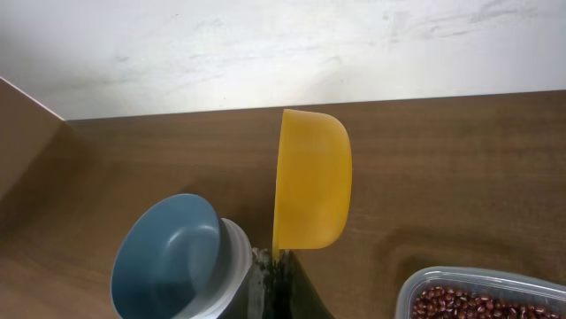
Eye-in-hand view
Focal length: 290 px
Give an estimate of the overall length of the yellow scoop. 5.0 centimetres
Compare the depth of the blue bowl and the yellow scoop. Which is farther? The blue bowl
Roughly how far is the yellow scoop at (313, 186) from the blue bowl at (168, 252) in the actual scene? 40.5 centimetres
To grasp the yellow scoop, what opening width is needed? 2.7 centimetres
